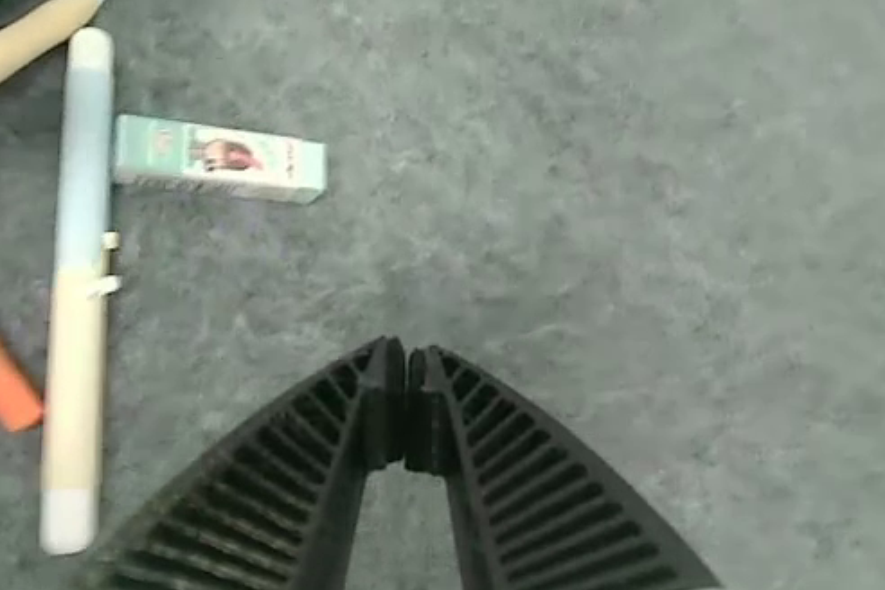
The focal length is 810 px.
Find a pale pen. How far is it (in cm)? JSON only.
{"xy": [74, 286], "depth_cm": 20.7}
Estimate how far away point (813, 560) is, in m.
0.307
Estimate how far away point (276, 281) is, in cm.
24.0
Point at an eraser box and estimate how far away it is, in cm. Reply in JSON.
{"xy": [218, 159], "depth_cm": 22.8}
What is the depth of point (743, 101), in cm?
36.8
